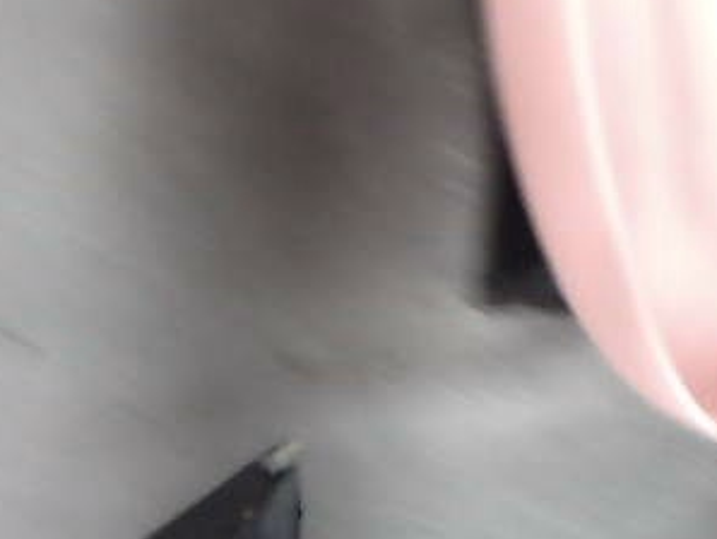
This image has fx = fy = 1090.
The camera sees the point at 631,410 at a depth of 33.4 cm.
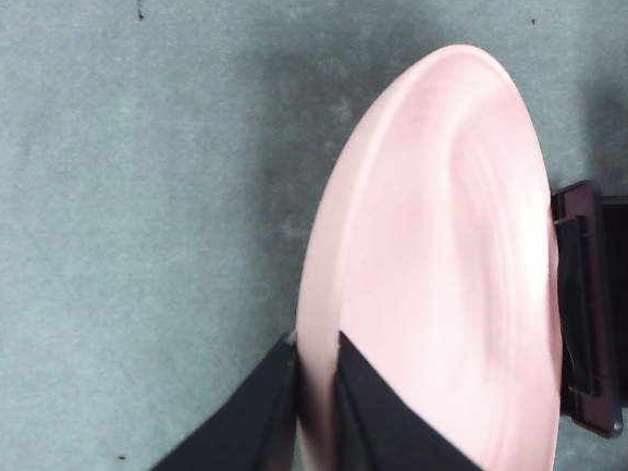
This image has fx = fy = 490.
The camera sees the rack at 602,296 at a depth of 20.8 cm.
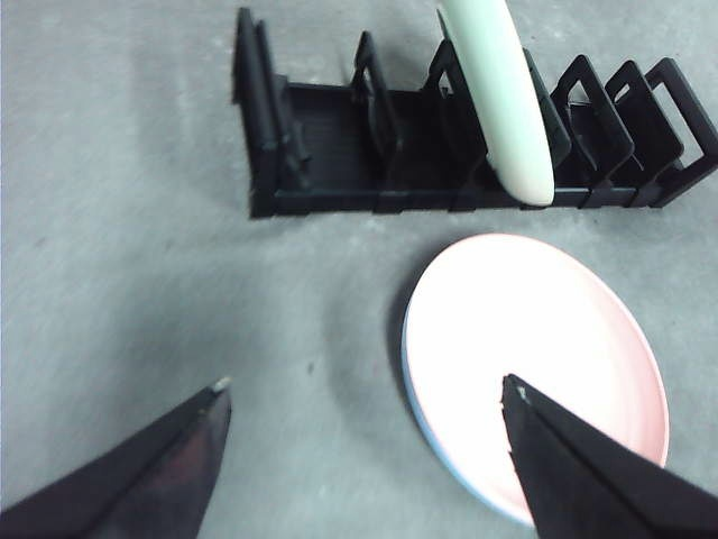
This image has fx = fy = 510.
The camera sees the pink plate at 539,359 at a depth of 37.7 cm.
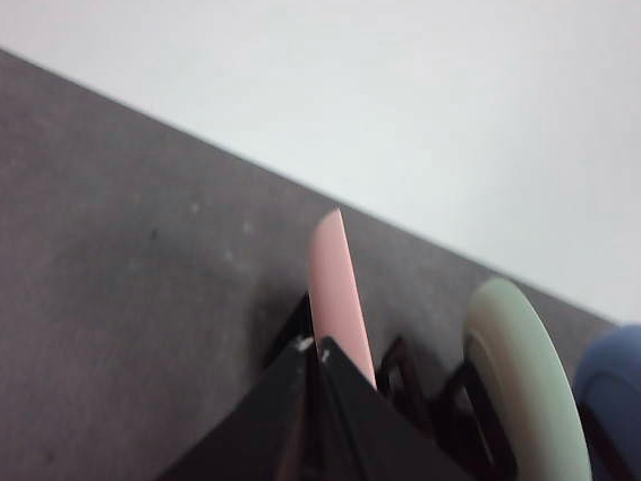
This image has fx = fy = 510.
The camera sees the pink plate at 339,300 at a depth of 27.8 cm.
